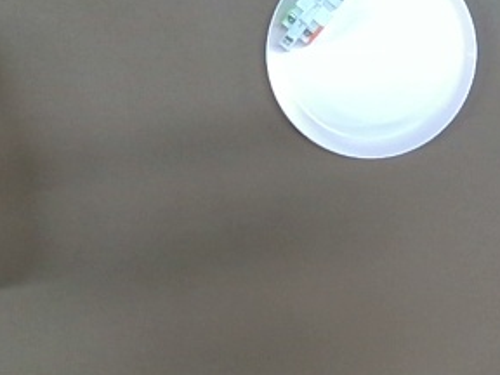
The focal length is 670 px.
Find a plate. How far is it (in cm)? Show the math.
Pixel: (382, 78)
Edges: (266, 52), (476, 52)
Span in the image = 476 - 266 = 210 px
Real span ~ 18.4 cm
Depth = focal length * real span / span in the image = 670 * 18.4 / 210 = 58.7 cm
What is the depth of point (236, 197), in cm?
63.3
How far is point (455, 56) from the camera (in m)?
0.595
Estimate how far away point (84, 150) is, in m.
0.630
